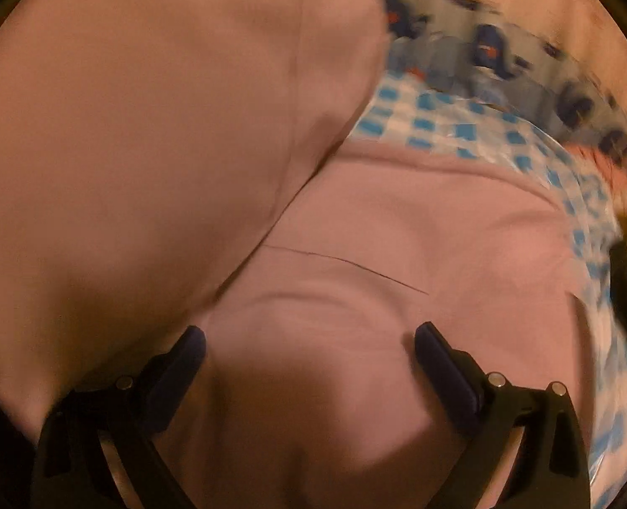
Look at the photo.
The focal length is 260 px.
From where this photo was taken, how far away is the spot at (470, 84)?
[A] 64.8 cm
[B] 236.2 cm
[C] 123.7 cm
[A]
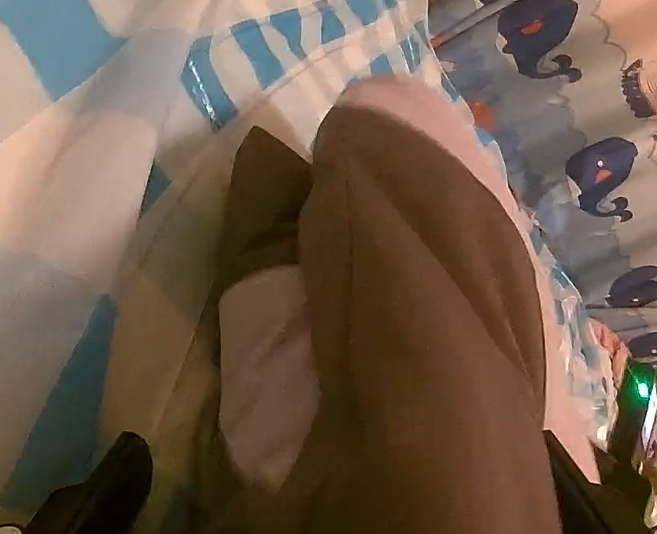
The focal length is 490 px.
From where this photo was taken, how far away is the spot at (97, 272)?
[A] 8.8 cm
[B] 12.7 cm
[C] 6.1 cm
[B]
